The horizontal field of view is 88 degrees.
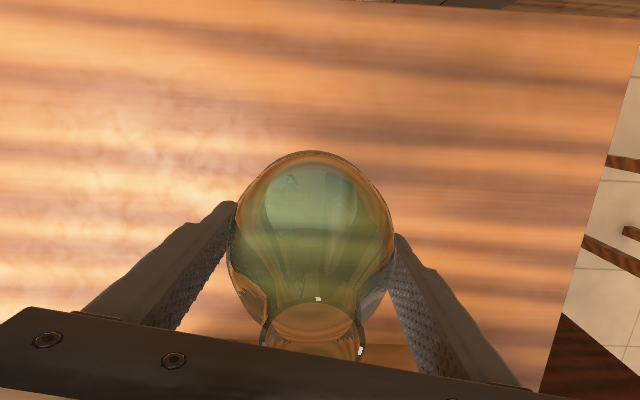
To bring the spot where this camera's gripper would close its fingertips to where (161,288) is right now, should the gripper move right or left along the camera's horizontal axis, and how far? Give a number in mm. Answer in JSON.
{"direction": "left", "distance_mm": 44}

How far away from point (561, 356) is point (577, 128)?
2.529 feet

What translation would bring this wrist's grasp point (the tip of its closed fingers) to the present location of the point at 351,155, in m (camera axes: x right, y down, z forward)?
(0.036, -0.065, 0.114)

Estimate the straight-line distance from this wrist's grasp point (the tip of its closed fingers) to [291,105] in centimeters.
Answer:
15.0

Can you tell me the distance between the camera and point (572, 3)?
0.798 m

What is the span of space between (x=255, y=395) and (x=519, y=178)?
0.348 meters

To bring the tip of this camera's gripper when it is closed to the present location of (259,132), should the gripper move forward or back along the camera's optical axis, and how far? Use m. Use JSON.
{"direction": "forward", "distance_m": 0.106}

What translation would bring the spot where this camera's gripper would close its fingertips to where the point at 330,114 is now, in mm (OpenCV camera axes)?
(16, -102, 103)

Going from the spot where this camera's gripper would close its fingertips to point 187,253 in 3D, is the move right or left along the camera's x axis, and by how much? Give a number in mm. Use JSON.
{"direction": "left", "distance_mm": 46}

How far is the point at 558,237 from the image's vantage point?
0.350 m

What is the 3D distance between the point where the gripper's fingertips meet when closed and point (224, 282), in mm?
191

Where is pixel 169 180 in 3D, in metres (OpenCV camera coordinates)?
(-0.148, -0.019, 0.324)

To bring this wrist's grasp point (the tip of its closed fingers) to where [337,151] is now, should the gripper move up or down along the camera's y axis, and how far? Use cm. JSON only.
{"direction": "up", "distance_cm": 6.9}

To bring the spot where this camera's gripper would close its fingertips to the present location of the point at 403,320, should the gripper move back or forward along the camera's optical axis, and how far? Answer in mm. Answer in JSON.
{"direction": "back", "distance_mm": 57}

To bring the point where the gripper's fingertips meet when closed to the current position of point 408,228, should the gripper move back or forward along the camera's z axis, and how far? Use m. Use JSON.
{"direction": "forward", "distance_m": 0.136}

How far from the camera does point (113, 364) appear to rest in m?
0.061

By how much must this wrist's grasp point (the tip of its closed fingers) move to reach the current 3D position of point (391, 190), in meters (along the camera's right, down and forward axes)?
(0.078, -0.032, 0.125)

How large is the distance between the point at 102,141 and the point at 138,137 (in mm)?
35

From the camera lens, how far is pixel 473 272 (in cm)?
35.9

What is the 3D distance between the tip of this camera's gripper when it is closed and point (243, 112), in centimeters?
15.9
